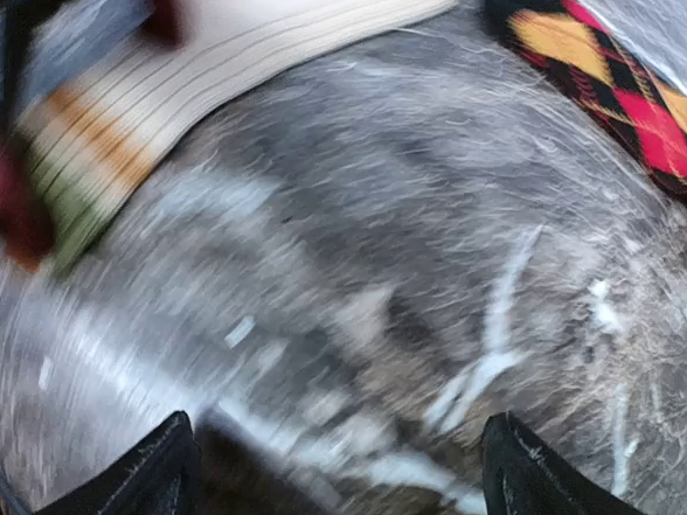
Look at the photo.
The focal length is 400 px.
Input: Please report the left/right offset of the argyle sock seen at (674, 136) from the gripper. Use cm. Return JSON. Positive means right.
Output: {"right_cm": 15}
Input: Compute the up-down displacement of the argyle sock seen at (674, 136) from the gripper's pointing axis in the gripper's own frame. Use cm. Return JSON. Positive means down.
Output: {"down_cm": -7}
